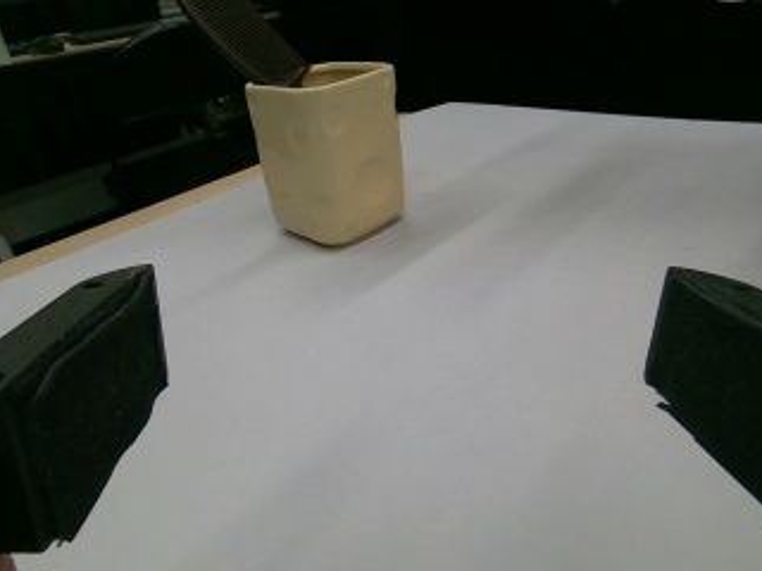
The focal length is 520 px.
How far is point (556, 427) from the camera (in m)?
0.210
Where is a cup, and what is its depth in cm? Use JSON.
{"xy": [325, 122], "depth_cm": 31.7}
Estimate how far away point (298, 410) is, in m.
0.235
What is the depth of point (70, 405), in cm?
6.7
